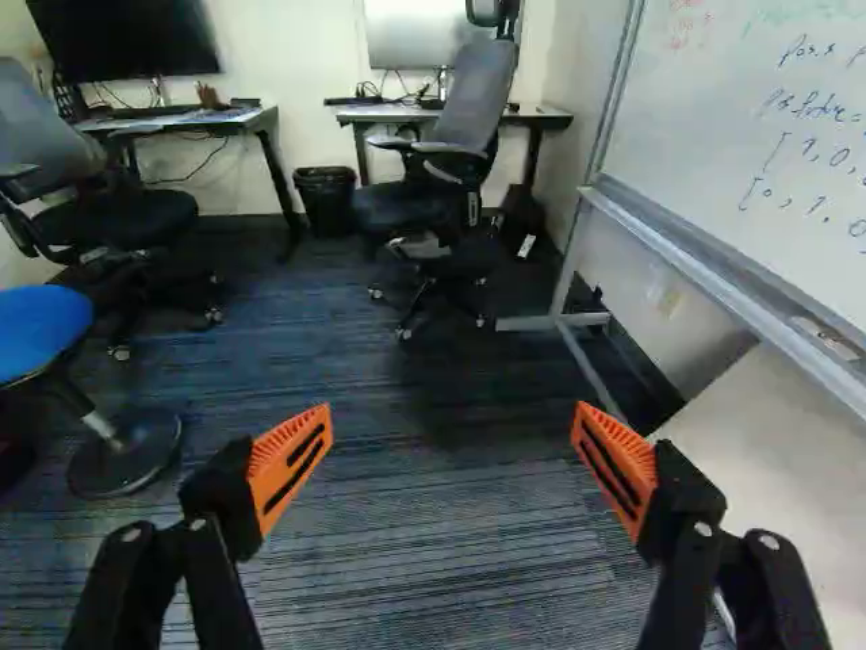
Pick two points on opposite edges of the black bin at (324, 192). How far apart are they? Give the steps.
Real size ≈ 44.0 cm
Edges: (324, 167), (324, 237)
Size in the image = 237 − 167 = 70 px
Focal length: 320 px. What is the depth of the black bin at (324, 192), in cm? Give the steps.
Distance = focal length × real size ÷ size in the image = 320 × 44.0 ÷ 70 = 201.1 cm
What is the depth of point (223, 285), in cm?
179.5
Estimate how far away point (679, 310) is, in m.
1.10
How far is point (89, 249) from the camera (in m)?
1.16
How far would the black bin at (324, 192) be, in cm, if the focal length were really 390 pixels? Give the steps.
Distance = focal length × real size ÷ size in the image = 390 × 44.0 ÷ 70 = 245.1 cm
